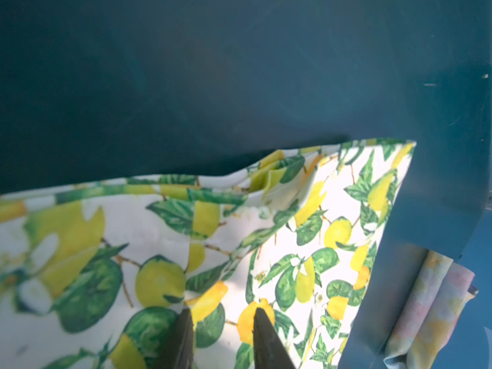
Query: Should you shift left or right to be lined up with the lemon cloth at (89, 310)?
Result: left
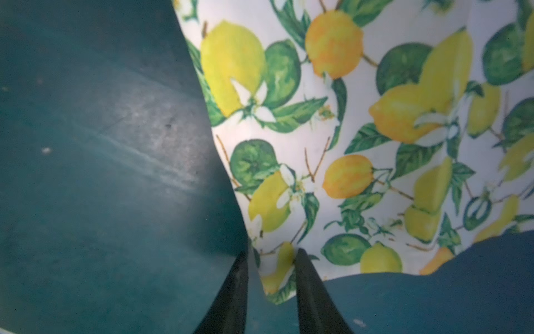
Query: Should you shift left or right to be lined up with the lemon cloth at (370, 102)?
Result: right
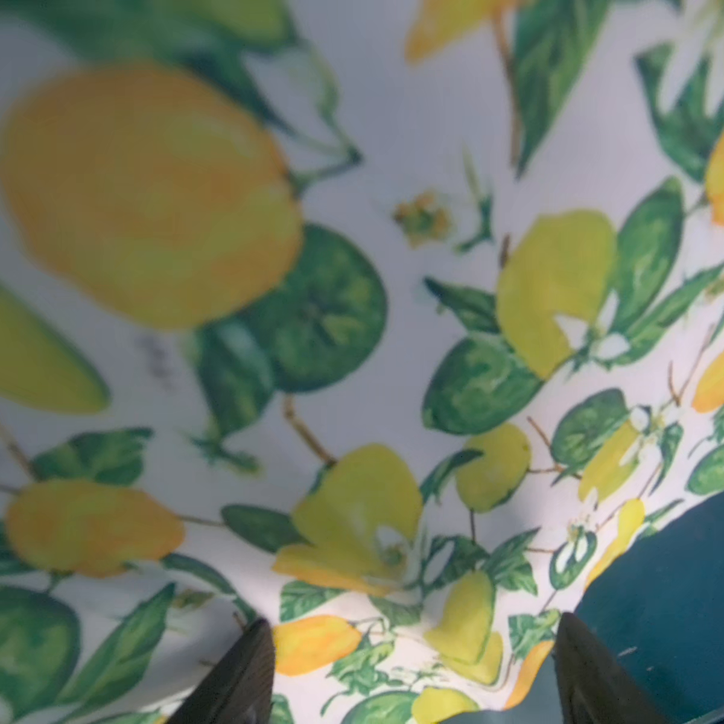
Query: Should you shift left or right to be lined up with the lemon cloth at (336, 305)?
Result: left
